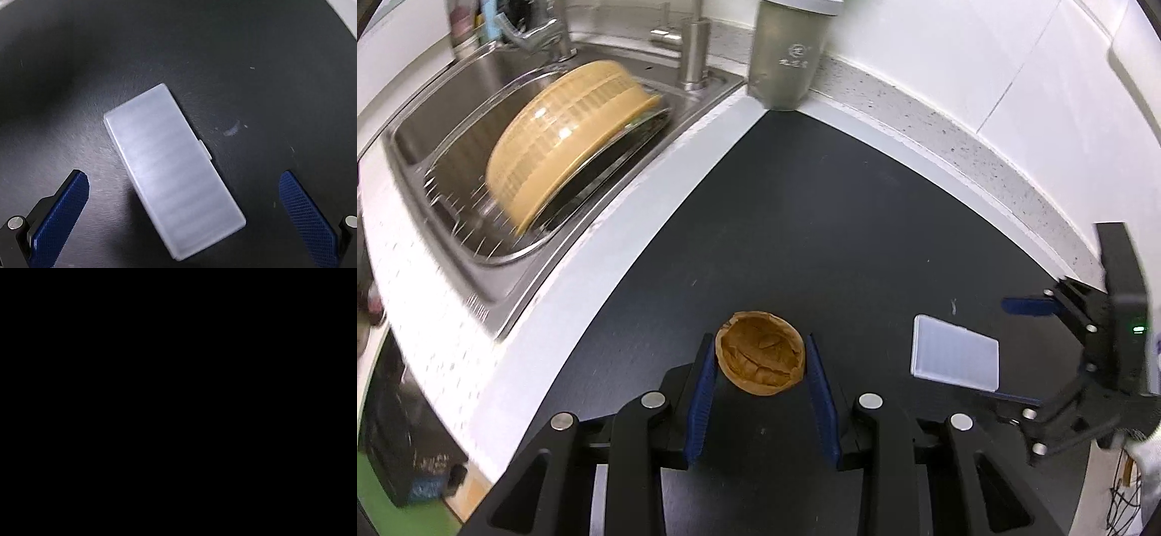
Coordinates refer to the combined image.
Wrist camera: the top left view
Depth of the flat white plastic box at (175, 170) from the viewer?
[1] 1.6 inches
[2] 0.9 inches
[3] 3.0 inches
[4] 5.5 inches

[4]

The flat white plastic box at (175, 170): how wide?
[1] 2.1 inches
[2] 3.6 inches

[1]

